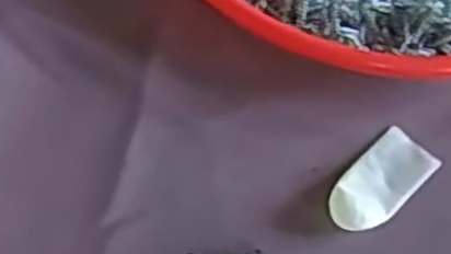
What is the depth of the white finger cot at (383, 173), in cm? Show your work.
Edges: (416, 142), (336, 227)
Physical span ≈ 4.9 cm
Span in the image = √((416 - 336)² + (227 - 142)²) = 117 px
Focal length ≈ 870 px
Depth = focal length · physical span / span in the image = 870 · 4.9 / 117 = 36.4 cm
